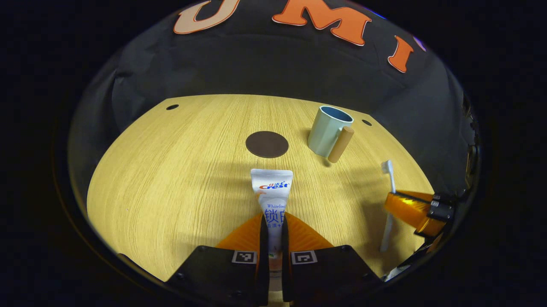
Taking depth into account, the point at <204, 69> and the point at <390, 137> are 36 inches apart.
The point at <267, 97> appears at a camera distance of 21 inches.
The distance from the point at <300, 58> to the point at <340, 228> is 24 inches.
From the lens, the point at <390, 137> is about 19 inches away.
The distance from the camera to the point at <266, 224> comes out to 4 inches.
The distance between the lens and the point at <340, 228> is 7 inches.
